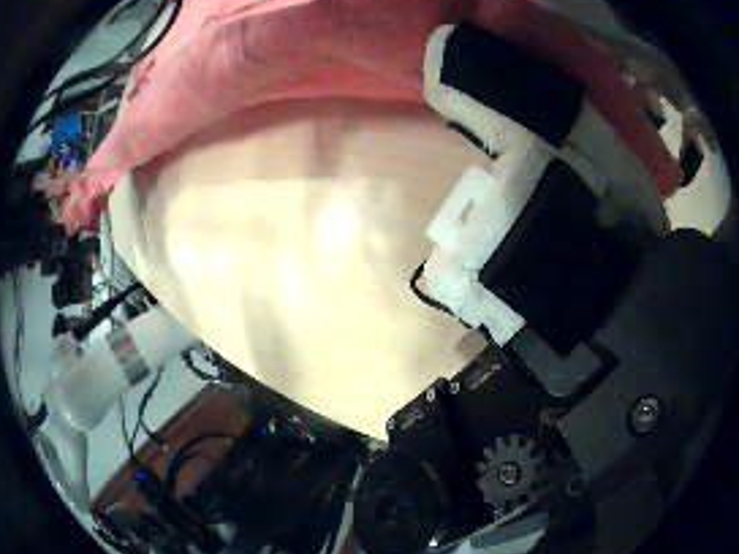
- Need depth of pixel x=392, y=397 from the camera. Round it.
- 0.14 m
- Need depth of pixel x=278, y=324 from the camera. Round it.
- 0.15 m
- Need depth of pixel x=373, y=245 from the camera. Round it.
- 0.10 m
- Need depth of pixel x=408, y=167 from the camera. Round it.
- 0.09 m
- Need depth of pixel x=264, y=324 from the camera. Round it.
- 0.15 m
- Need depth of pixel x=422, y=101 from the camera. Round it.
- 0.07 m
